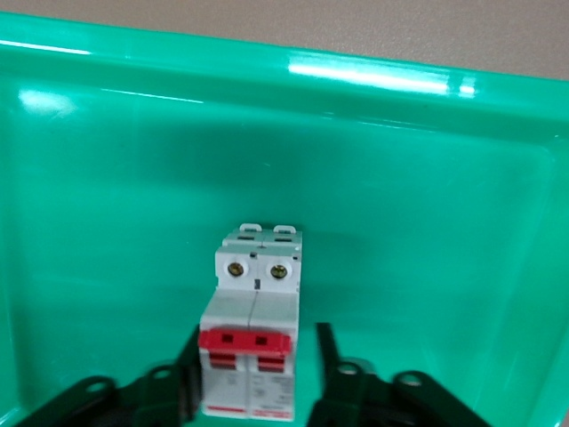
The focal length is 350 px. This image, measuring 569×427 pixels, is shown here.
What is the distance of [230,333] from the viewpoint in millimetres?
122

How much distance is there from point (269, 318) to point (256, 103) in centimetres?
9.7

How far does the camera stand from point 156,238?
0.185 meters

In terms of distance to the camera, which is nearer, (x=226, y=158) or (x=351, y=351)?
(x=226, y=158)

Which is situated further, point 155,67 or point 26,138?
point 26,138

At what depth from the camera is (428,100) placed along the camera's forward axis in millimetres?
141

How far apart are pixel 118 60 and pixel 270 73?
0.066 metres

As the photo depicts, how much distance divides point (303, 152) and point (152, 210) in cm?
8.5

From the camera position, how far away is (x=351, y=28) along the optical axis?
5.91 inches

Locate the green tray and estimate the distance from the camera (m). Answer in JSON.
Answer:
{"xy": [89, 222], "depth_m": 0.185}

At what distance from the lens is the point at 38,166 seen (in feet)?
0.586

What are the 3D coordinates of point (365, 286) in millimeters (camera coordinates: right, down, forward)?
(42, 38, 183)

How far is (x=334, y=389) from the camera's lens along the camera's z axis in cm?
10.4

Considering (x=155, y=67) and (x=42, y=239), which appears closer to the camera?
(x=155, y=67)

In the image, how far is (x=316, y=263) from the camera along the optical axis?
0.597ft

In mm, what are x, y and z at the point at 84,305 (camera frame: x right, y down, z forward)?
(-119, 53, 200)

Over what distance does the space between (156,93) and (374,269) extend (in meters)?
0.140

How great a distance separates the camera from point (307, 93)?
15.0cm
